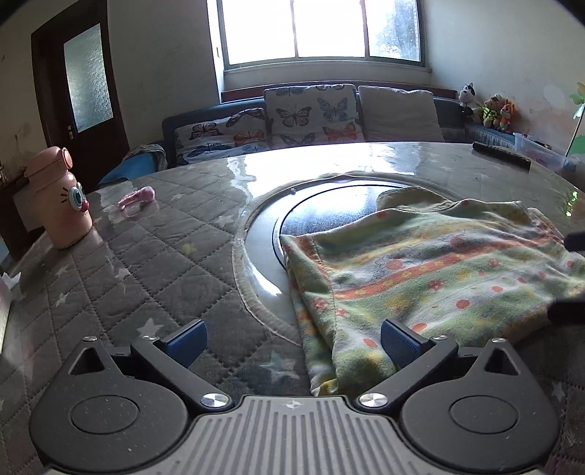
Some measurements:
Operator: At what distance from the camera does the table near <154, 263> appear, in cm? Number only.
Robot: 25.8
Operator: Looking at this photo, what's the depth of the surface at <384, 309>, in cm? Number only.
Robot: 17.6
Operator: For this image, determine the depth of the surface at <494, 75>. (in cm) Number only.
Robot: 132.7
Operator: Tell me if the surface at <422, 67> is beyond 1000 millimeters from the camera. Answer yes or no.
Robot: Yes
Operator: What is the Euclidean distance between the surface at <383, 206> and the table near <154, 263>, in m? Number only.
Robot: 0.257
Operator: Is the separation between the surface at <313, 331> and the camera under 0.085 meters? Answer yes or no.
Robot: No
